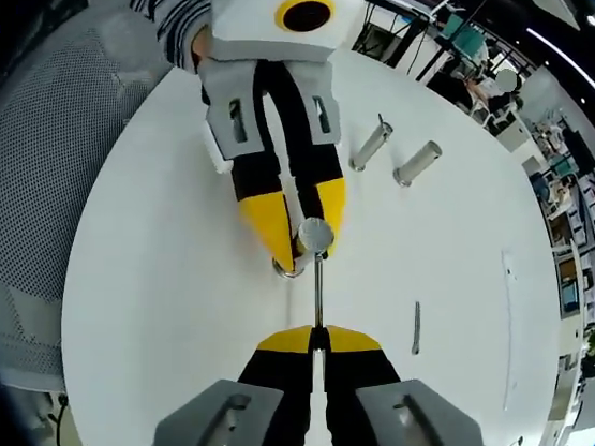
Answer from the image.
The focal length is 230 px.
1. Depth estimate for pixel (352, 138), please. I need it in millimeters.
about 255 mm
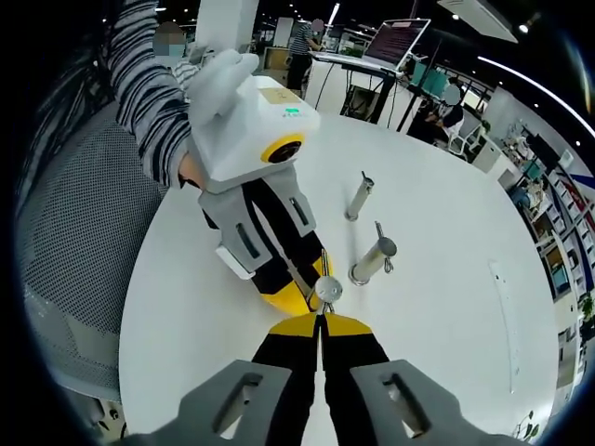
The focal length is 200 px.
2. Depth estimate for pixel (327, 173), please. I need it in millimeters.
about 308 mm
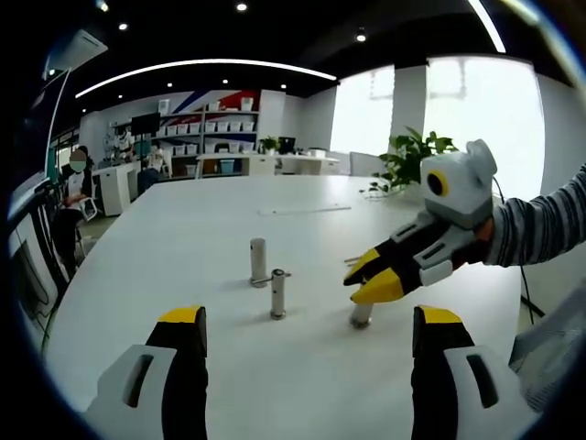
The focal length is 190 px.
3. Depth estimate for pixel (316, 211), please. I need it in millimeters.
about 557 mm
